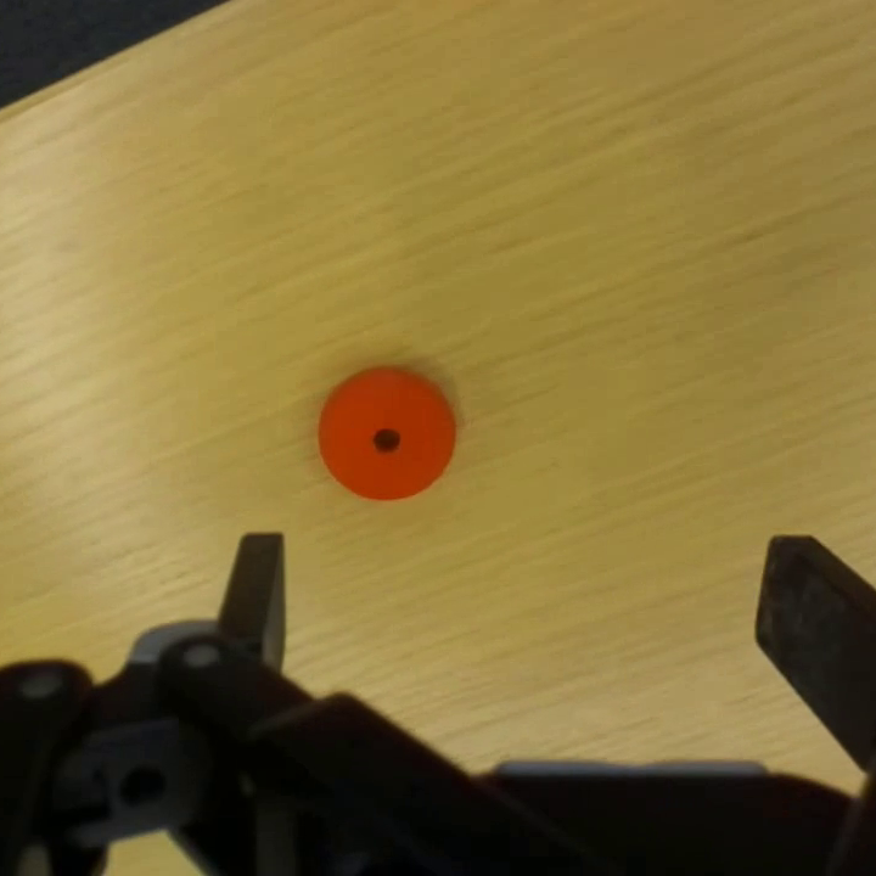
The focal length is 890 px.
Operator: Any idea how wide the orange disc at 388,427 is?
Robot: 1.4 in
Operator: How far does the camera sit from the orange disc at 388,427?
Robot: 9.4 in
